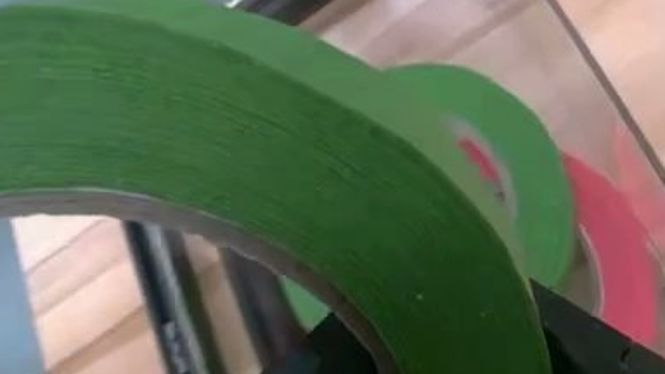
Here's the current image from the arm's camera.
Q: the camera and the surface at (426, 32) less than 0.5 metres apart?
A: Yes.
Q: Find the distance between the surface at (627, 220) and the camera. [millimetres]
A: About 198 millimetres.
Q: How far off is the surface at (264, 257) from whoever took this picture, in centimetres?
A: About 6.9 centimetres.
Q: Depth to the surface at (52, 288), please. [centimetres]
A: About 38.1 centimetres.
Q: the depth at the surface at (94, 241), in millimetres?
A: About 363 millimetres.
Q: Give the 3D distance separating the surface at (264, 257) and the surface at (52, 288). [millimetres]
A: About 359 millimetres.
